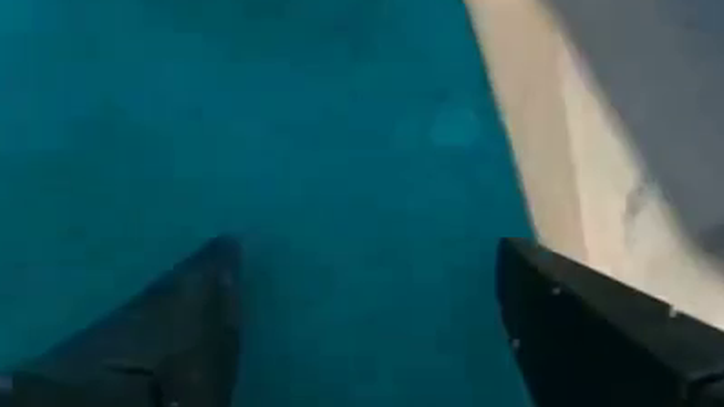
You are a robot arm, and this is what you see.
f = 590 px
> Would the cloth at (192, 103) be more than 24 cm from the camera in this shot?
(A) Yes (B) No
B
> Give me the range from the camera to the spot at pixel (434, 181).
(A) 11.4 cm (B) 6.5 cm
A
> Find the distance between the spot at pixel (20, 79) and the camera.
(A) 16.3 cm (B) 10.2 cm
B
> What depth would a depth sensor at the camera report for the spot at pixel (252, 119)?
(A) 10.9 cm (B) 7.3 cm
A
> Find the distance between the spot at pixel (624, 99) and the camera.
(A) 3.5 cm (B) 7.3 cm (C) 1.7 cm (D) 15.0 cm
D
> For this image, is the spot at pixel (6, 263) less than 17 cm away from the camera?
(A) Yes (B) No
A
